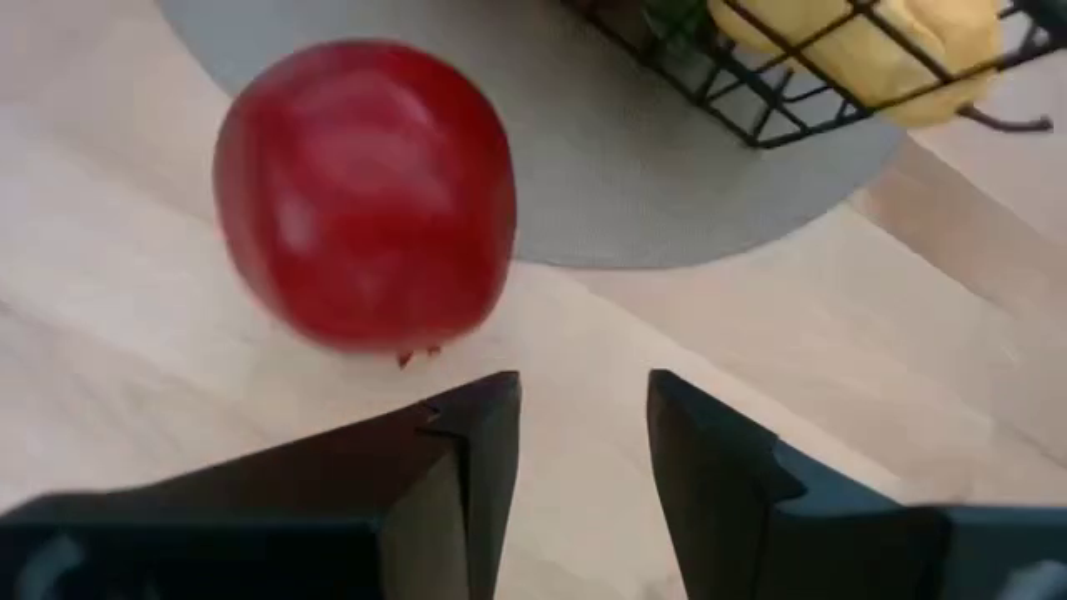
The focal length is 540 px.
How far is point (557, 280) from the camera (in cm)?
20.3
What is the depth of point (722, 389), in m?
0.214
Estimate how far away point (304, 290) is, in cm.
12.0
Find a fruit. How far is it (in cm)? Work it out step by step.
Position in the image: (364, 180)
Edges: (365, 42), (365, 349)
Size in pixels = 349 - 42 = 307 px
Real size ≈ 7.1 cm
Depth = focal length · real size / size in pixels = 540 · 7.1 / 307 = 12.5 cm
